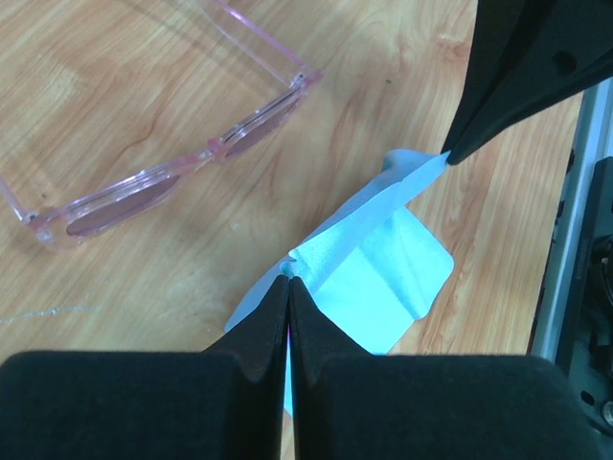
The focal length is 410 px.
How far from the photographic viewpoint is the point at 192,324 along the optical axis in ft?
0.609

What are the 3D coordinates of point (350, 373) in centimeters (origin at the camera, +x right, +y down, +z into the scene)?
(0.3, 1.1, 3.3)

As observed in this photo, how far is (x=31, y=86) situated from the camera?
189 mm

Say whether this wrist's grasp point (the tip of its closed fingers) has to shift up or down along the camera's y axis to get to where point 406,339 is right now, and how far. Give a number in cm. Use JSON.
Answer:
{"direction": "down", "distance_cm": 3.9}

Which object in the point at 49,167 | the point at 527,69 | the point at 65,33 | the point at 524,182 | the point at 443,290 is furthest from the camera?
the point at 524,182

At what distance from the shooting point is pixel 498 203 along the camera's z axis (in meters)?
0.279

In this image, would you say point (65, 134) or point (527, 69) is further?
point (65, 134)

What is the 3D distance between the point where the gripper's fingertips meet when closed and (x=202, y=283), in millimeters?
61

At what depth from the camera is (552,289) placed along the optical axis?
282mm

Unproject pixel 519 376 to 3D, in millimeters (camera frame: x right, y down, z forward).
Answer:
(17, 12, 33)

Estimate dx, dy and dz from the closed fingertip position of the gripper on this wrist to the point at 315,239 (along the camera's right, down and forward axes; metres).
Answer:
(0.011, -0.016, 0.015)

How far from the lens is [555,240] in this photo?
29.8cm

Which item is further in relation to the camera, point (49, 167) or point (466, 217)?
point (466, 217)

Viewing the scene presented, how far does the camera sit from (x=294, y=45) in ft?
0.833

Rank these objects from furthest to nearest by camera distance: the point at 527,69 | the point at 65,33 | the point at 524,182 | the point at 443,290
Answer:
the point at 524,182
the point at 443,290
the point at 65,33
the point at 527,69

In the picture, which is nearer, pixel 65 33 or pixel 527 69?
pixel 527 69

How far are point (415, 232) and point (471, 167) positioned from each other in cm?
7.3

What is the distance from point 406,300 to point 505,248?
89 millimetres

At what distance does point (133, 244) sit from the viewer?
186 millimetres

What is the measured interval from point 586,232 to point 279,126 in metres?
0.231

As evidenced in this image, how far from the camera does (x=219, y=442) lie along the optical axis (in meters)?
0.032

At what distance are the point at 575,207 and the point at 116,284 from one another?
0.311 m

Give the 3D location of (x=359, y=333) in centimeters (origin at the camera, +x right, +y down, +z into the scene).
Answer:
(2.7, 5.3, 21.3)

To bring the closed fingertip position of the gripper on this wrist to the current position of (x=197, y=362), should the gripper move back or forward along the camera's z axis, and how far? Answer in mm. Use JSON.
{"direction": "back", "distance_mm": 116}

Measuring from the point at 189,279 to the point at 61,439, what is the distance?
0.166 meters

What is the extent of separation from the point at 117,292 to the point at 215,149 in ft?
0.252

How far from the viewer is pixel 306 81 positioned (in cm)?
24.8
